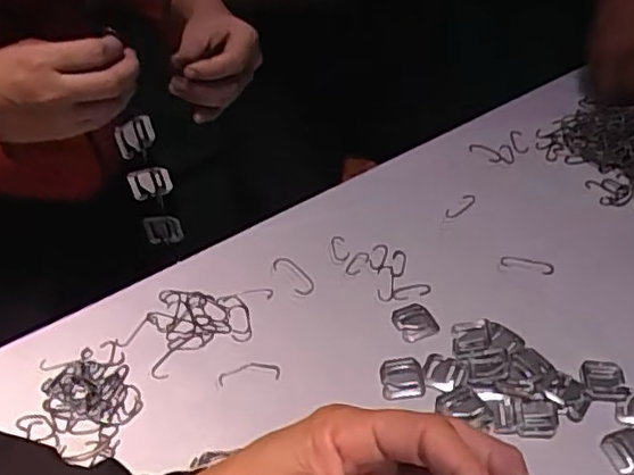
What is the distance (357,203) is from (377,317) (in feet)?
0.501

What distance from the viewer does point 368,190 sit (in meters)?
0.685

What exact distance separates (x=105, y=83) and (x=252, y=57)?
0.466ft

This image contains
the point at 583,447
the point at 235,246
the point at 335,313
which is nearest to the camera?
the point at 583,447

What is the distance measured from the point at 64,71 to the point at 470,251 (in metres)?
0.364

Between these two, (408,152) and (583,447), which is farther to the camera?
(408,152)

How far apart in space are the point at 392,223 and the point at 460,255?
0.075 m

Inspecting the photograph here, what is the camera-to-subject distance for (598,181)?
668 millimetres

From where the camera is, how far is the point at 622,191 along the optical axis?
2.135 ft

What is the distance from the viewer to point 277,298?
569 millimetres

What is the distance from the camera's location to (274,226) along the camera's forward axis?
0.635m

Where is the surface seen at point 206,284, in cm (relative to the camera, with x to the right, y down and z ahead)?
(-9.5, 4.1, 57.7)

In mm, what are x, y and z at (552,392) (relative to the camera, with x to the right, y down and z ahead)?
(168, 111, 467)

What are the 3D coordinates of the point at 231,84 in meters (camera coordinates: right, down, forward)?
(-0.070, -0.126, 0.551)

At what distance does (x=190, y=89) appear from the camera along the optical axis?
1.767ft

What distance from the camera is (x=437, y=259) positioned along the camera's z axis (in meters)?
0.594

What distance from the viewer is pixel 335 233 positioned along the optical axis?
621mm

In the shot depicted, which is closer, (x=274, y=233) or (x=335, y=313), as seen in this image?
(x=335, y=313)

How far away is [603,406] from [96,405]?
0.364 meters

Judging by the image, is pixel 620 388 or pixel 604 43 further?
pixel 604 43

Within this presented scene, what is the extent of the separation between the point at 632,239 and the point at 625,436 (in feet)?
0.691

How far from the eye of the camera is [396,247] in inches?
23.87

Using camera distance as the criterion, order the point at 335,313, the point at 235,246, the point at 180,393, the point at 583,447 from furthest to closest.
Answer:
the point at 235,246 > the point at 335,313 > the point at 180,393 > the point at 583,447
